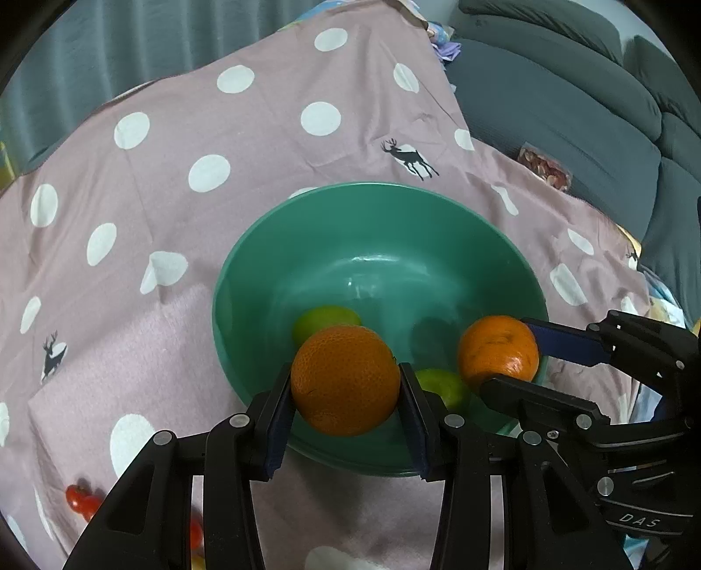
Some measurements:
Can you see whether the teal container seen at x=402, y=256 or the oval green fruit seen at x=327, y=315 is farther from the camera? the teal container
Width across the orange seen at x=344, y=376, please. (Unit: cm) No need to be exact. approx. 4 centimetres
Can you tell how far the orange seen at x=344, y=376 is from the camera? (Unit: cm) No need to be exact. approx. 9 centimetres
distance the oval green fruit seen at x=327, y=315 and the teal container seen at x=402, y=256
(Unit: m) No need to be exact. approx. 0.10 metres
